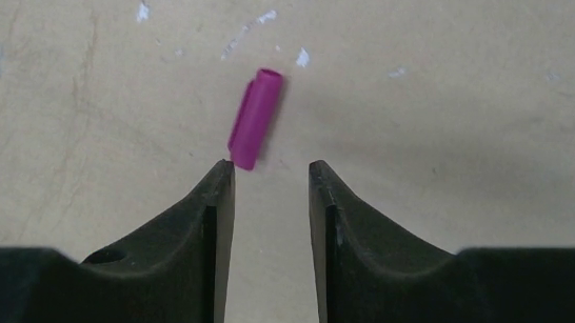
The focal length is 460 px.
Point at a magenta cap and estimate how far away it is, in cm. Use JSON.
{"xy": [255, 119], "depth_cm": 18.5}
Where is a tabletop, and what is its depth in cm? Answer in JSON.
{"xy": [506, 21], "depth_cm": 16.3}
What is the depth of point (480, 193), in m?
0.181
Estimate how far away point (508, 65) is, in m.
0.166
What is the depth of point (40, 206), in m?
0.233
